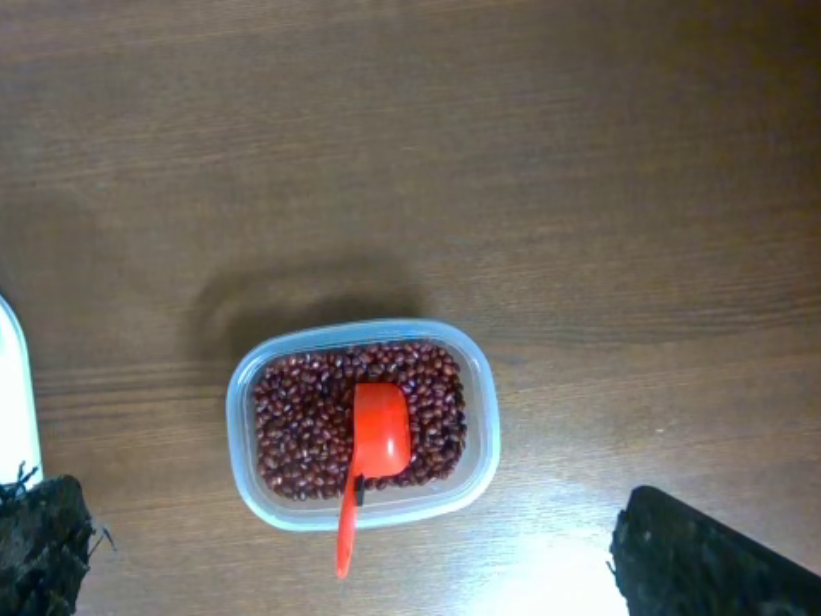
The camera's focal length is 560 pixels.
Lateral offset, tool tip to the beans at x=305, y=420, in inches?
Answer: 1.4 in left.
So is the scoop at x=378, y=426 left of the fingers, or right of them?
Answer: The scoop at x=378, y=426? right.
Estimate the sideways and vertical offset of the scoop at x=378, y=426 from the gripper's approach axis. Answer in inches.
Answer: To center the scoop at x=378, y=426 on the tool axis, the gripper moves 0.4 in right and 5.1 in down.
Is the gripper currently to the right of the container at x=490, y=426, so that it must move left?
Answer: No.
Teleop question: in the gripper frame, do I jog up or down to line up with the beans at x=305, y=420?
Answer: To aim directly at the beans at x=305, y=420, the end effector must shift, in its own frame, down.
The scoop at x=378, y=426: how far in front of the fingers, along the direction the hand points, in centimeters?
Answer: 19.9 cm from the fingertips.
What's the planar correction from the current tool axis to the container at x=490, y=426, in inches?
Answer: The gripper should go 3.0 in right and 5.3 in down.
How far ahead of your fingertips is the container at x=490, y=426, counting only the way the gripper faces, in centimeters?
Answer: 20.3 cm or so.
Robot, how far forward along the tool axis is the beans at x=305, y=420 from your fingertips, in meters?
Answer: About 0.220 m.
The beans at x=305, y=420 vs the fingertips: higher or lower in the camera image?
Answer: In the camera image, the beans at x=305, y=420 appears higher than the fingertips.
